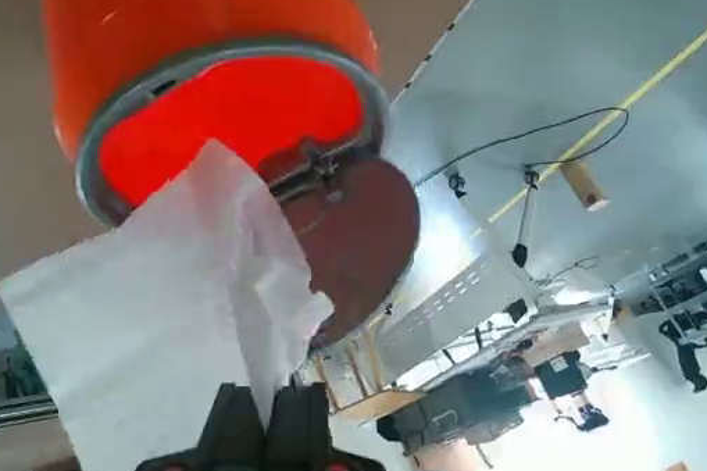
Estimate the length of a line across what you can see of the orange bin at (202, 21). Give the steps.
True size ≈ 15.5 cm
Edge pixels: (51, 65), (370, 29)
Size in the image = √((370 − 51)² + (65 − 29)²) = 321 px
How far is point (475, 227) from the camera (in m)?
2.475
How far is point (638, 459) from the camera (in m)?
4.828
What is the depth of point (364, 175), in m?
0.301
